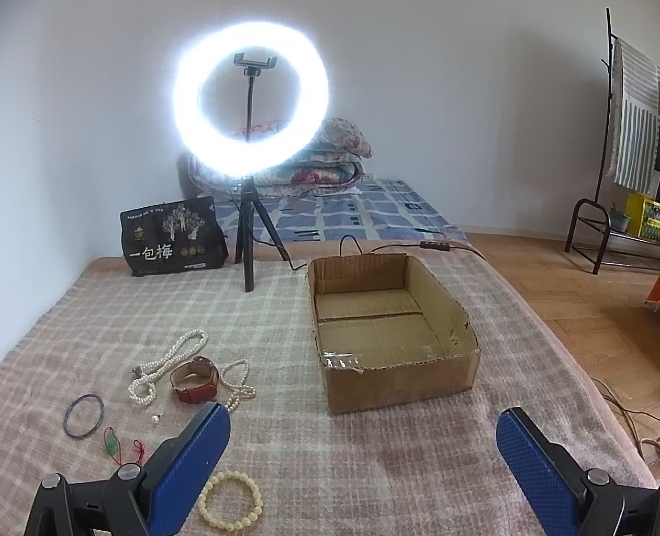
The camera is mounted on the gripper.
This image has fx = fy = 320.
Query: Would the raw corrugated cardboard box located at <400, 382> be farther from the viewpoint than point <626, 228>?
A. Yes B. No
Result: B. No
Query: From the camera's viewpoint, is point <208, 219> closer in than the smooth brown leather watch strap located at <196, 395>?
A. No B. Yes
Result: A. No
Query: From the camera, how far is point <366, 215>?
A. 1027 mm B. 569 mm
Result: A. 1027 mm
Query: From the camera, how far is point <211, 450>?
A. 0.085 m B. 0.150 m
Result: A. 0.085 m
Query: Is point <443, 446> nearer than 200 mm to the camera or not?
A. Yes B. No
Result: B. No
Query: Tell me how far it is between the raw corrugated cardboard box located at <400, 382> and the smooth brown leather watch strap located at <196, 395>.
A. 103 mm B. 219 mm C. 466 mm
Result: B. 219 mm
